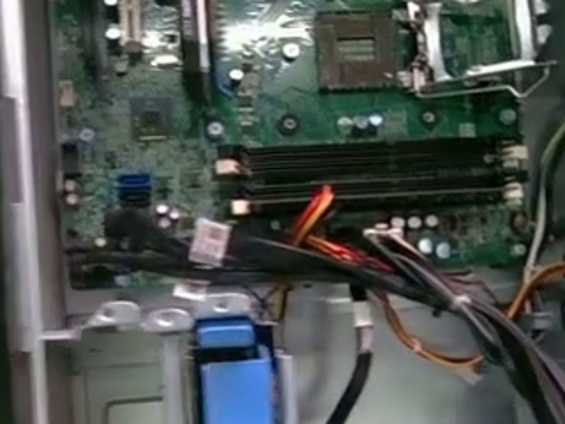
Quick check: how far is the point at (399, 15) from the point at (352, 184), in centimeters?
~9.6 cm
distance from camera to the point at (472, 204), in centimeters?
About 37.9 cm.
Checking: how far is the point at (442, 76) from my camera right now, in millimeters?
The depth is 380 mm.
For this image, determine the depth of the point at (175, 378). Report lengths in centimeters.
Close to 21.8 cm.
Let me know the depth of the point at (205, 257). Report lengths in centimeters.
Around 29.3 cm.
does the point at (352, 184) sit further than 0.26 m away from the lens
Yes
